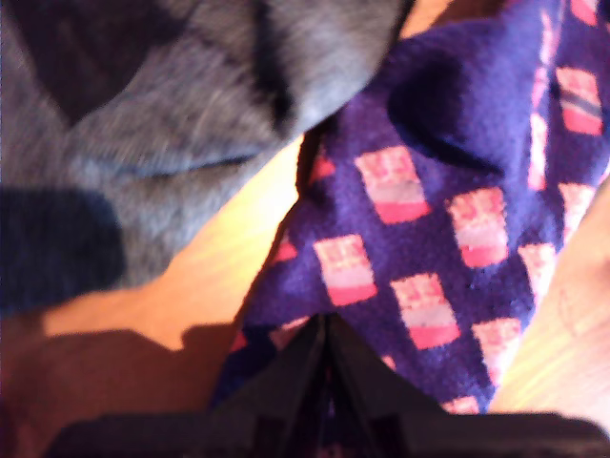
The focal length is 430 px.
- Out of pixel (572, 34) and pixel (24, 201), which is closer in?
- pixel (24, 201)
- Pixel (557, 124) closer than pixel (240, 97)?
- nope
- Camera distance of pixel (179, 307) in centimetres?
- about 12.3 cm
- Range to pixel (510, 93) in centimetres?
- about 12.0 cm
- Camera distance of pixel (94, 214) in centimetres?
- about 11.1 cm
- Tell me the distance between pixel (557, 124) and pixel (94, 214). Use centimetres.
- about 13.9 cm
- Distance of pixel (240, 97) relative to pixel (510, 93) in centimetres?
- about 7.4 cm
